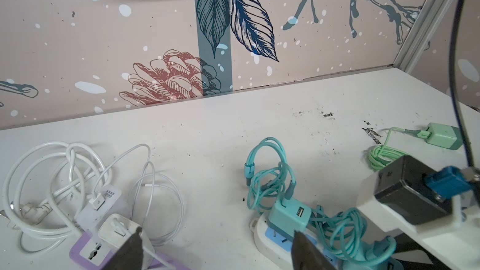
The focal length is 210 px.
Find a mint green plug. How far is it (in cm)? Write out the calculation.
Position in the image: (444, 137)
Endpoints: (441, 146), (446, 125)
Size in pixels = sqrt((446 - 441)**2 + (146 - 125)**2) = 22 px
Actual size ~ 4.2 cm
Depth = focal length * actual size / size in pixels = 210 * 4.2 / 22 = 40.1 cm
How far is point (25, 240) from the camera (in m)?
0.297
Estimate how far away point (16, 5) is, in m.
0.394
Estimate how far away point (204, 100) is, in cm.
53.9
